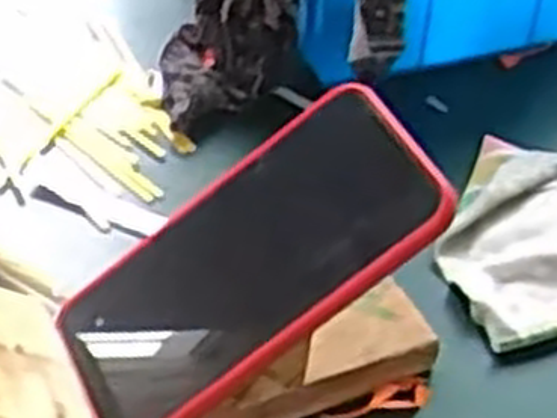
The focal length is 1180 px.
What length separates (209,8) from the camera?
630mm

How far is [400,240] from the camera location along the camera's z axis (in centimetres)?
44.2

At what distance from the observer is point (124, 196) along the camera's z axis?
1.958 ft

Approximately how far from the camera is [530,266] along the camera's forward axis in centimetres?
56.4

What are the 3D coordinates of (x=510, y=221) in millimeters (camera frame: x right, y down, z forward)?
(111, 5, 587)

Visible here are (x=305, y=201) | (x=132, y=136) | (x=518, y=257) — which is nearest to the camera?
(x=305, y=201)

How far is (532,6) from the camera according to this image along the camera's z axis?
26.22 inches

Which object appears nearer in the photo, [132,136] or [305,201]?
[305,201]

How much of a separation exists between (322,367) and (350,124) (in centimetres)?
10.4

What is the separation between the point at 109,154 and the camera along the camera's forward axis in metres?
0.62

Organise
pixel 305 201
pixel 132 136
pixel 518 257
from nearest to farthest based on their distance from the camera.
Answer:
pixel 305 201
pixel 518 257
pixel 132 136

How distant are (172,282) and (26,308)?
0.201 feet

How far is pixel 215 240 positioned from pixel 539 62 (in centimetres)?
28.3

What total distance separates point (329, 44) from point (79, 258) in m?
0.20

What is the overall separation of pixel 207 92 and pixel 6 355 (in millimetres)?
229

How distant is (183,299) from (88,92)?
0.21 metres

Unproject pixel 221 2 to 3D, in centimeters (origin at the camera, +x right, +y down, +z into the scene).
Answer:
(-3.0, -11.1, 62.8)

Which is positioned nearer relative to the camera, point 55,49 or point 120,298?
point 120,298

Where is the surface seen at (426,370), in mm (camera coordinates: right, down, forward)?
(62, 69, 523)

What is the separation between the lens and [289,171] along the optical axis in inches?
19.11

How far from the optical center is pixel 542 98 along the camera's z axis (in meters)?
0.67

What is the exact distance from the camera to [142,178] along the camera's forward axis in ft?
1.99

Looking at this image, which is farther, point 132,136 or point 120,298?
point 132,136
